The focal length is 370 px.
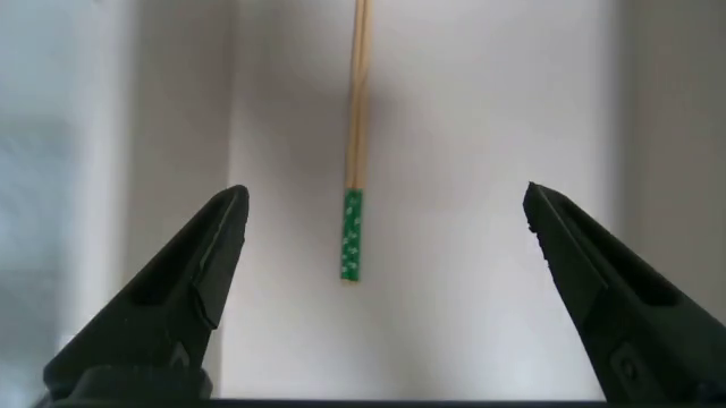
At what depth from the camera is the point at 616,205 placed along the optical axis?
27.4cm

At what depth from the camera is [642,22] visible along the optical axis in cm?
27.3

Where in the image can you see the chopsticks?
[355,136]

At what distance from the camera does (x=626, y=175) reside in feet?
0.897

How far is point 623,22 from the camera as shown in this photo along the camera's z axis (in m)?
0.274

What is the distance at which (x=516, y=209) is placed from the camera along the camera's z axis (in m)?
0.263

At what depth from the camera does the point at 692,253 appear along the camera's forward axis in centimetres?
22.6
